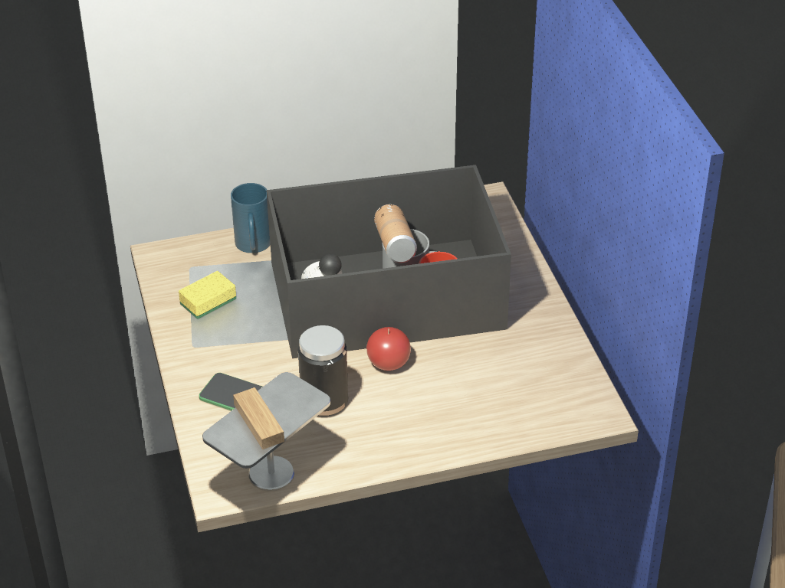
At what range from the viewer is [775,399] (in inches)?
158.24

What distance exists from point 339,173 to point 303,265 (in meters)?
0.559

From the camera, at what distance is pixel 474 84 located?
508.7 cm

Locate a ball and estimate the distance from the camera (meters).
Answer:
(330,264), 2.823 meters

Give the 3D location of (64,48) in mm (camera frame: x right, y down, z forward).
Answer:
(-1056, -792, 5260)

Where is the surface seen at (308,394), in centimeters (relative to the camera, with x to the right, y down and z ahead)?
(-13.1, 15.7, 254.9)

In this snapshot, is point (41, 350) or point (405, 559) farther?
point (41, 350)

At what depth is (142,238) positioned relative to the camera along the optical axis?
3475 millimetres

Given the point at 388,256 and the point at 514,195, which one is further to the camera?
the point at 514,195

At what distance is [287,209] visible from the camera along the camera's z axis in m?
2.914

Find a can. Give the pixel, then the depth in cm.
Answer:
(395, 233), 278.3 cm

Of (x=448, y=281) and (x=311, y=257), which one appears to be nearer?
(x=448, y=281)

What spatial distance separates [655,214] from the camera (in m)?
2.568

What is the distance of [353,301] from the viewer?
2745mm

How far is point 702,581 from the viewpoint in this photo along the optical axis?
3588mm

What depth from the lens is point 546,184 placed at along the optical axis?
308.8 centimetres

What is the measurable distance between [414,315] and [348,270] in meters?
0.232

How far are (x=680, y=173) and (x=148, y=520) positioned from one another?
69.77 inches

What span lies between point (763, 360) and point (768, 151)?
0.917 m
